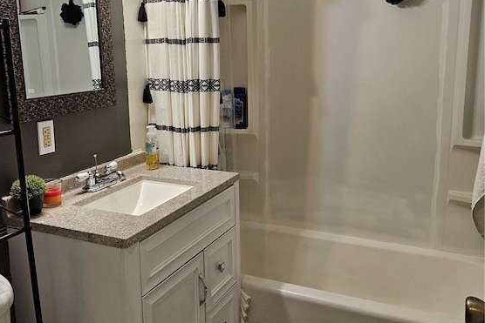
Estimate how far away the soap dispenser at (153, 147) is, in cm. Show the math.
Opposite edges: (150, 124), (153, 170)
Physical size ≈ 21.1 cm
Apparent size = √((153 - 150)² + (170 - 124)²) = 46 px
Focal length ≈ 480 px
Depth = focal length · physical size / apparent size = 480 · 21.1 / 46 = 220.2 cm
